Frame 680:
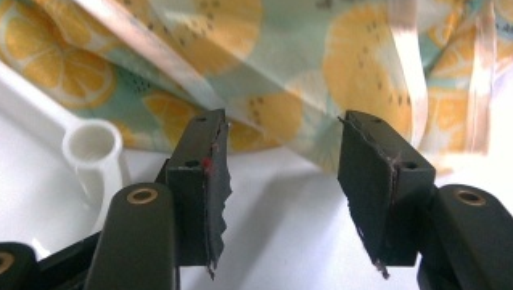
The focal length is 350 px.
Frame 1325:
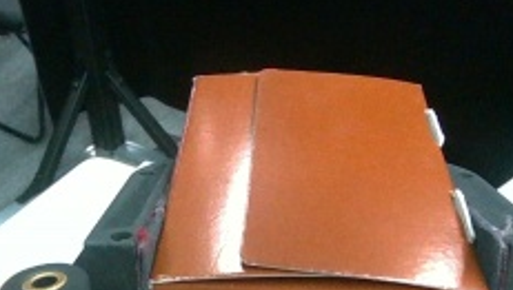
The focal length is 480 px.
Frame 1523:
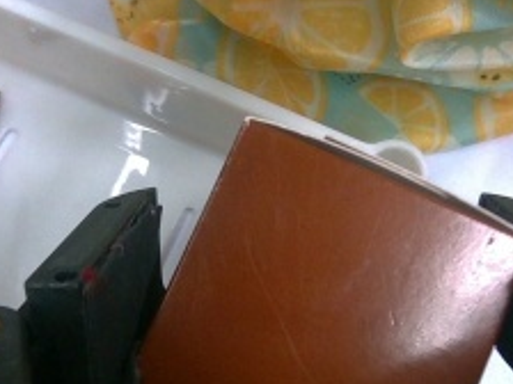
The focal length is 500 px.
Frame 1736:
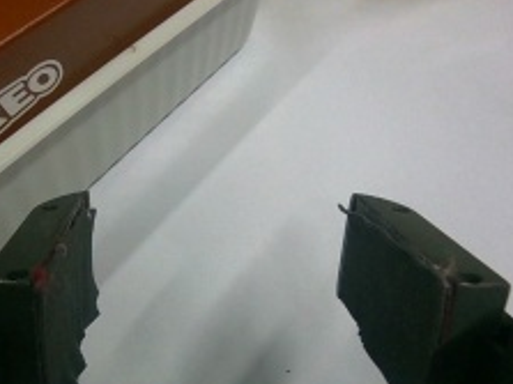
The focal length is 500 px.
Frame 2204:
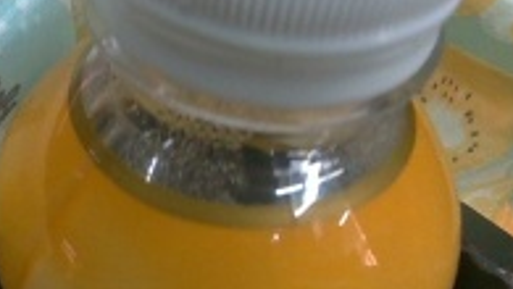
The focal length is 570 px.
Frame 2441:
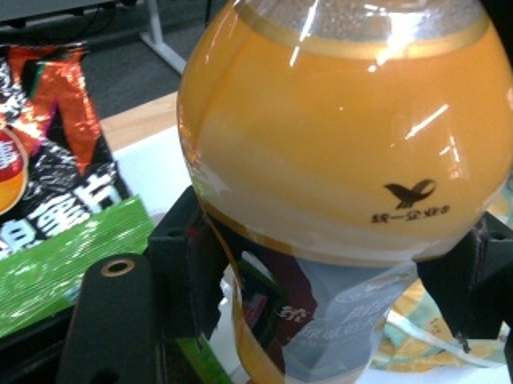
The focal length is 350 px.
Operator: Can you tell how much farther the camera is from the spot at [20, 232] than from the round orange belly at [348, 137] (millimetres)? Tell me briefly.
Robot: 123 mm farther.
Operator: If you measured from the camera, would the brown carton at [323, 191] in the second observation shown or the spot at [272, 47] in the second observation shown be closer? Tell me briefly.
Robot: It's the brown carton at [323, 191] in the second observation shown.
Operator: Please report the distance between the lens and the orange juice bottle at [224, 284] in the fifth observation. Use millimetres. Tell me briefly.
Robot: It's 62 mm away.
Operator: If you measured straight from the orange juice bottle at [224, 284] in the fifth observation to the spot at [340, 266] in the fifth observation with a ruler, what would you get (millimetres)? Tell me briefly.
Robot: I get 13 mm.
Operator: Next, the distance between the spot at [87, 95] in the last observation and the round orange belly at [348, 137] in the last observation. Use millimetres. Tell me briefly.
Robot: Just about 190 mm.
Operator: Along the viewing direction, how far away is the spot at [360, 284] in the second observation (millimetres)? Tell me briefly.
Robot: About 74 mm from the camera.
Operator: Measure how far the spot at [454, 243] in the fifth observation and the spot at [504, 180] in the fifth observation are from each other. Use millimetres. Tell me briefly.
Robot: Roughly 118 mm in a straight line.
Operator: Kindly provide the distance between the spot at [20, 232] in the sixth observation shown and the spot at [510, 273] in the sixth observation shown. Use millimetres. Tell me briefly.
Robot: I get 200 mm.
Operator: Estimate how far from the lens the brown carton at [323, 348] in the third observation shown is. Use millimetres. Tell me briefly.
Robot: Maybe 70 mm.
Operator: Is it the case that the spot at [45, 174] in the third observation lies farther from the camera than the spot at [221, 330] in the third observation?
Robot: yep
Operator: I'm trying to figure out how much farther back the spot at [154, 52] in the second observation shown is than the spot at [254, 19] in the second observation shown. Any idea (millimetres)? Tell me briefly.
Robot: Roughly 221 mm farther from the camera.
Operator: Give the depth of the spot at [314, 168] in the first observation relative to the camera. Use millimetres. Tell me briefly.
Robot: 156 mm, roughly.
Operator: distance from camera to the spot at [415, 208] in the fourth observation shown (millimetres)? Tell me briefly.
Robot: The camera is 160 mm from the spot at [415, 208] in the fourth observation shown.
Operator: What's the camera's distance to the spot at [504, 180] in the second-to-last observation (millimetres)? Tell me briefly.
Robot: Roughly 185 mm.
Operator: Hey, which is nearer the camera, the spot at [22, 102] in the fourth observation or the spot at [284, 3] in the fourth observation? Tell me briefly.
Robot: Should be the spot at [22, 102] in the fourth observation.
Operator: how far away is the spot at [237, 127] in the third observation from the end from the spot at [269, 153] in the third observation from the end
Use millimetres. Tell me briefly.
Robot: Somewhere around 14 mm.
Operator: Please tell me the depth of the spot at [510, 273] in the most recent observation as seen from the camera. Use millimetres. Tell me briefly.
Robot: Roughly 70 mm from the viewpoint.
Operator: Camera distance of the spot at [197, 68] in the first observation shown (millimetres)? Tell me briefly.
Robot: It's roughly 124 mm from the lens.
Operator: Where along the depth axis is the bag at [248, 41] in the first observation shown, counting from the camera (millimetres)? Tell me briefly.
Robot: That's 118 mm.
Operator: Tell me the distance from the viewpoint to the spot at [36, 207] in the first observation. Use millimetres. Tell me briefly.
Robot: Roughly 125 mm from the viewpoint.
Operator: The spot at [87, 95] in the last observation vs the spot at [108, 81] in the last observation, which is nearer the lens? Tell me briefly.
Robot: The spot at [87, 95] in the last observation is closest.
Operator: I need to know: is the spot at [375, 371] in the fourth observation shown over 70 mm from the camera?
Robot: yep
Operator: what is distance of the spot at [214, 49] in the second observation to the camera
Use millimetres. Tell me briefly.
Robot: Depth: 1400 mm.
